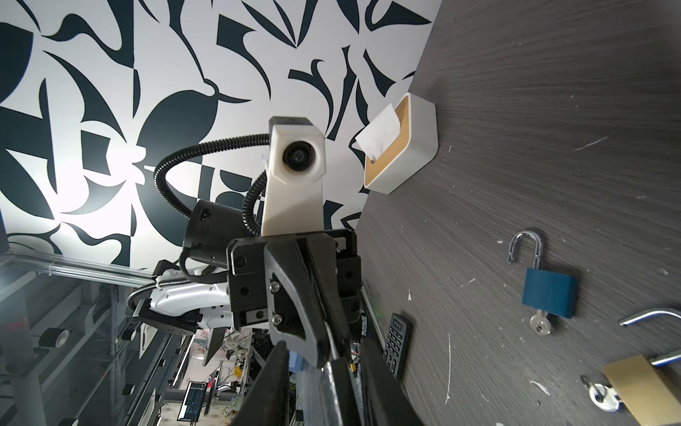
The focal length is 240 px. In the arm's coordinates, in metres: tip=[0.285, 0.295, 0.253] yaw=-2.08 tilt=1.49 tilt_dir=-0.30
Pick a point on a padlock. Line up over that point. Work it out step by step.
Padlock: at (549, 293)
Going straight down, the gripper lands at: (341, 355)
Error right in the image ≈ -0.008 m, ignoring height (the point only appears right of the landing spot because of the viewpoint)
Error up in the image ≈ 0.082 m
Image right, in the arm's axes = (cos(yaw), sin(yaw)) = (cos(-2.08), sin(-2.08)) = (-0.487, -0.873)
Image up, in the arm's axes = (-sin(yaw), cos(yaw)) = (0.873, -0.487)
Move = error right · image right + error up · image up = -0.008 · (-0.487, -0.873) + 0.082 · (0.873, -0.487) = (0.075, -0.033) m
Target = tip + move = (0.285, 0.295) + (0.075, -0.033) = (0.360, 0.262) m
Distance to move = √(0.075² + (-0.033)²) = 0.082 m
Already lined up (within 0.02 m)? 0.082 ≥ 0.02, so no
